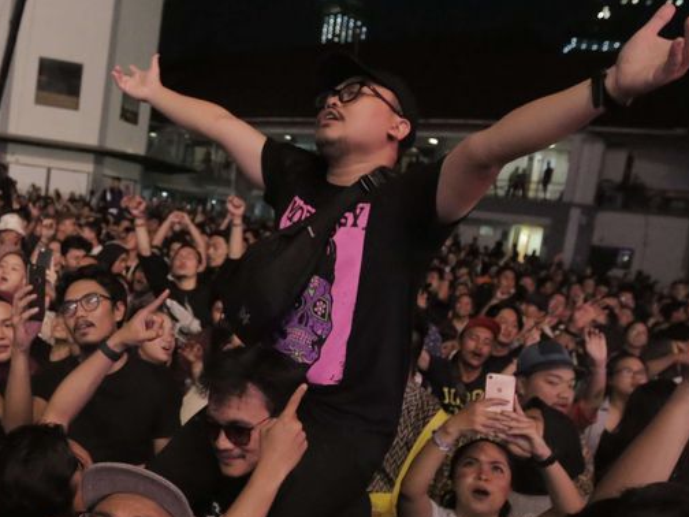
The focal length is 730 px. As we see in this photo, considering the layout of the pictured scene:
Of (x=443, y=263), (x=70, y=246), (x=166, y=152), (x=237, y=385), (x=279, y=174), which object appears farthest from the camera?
(x=166, y=152)

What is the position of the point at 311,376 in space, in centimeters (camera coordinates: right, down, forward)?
(-12, 39, 238)

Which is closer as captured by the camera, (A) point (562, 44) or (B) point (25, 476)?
(B) point (25, 476)

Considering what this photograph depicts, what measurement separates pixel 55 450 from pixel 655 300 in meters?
14.5

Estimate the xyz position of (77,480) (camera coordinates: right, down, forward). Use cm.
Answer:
(-95, 80, 243)

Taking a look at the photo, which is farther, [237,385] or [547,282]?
[547,282]

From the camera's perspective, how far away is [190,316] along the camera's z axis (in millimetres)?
6004

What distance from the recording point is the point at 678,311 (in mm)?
12762

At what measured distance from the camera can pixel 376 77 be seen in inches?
98.0

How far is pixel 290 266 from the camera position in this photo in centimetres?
230

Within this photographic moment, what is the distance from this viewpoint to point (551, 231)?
88.6ft

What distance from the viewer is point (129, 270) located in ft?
25.1

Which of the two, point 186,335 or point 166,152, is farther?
point 166,152

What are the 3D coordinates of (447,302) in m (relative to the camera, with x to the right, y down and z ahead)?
(1.28, 0.61, 10.13)

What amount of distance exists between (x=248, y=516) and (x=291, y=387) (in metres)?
0.45

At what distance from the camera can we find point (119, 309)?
418 cm

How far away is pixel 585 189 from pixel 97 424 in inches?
981

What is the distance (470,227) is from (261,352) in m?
29.1

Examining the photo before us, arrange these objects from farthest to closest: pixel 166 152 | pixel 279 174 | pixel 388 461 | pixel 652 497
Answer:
pixel 166 152, pixel 388 461, pixel 279 174, pixel 652 497

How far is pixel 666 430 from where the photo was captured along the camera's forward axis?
2.40 meters

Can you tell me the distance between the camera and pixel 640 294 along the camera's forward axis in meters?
16.9

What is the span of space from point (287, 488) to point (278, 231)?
0.83 m

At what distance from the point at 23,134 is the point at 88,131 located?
2343mm
